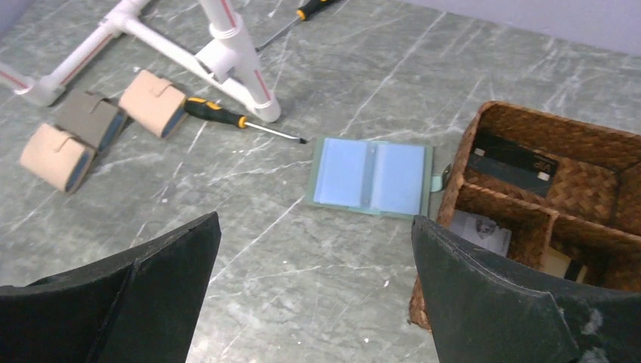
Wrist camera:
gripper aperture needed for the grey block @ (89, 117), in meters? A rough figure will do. About 0.07 m across.
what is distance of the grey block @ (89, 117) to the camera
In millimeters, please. Around 509 mm.
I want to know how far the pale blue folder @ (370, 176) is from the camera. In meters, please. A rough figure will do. The pale blue folder @ (370, 176) sits about 0.44 m away.
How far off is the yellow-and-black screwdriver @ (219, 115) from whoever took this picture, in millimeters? Maybe 485 mm.
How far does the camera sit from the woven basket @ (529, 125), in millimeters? That's 388 mm.
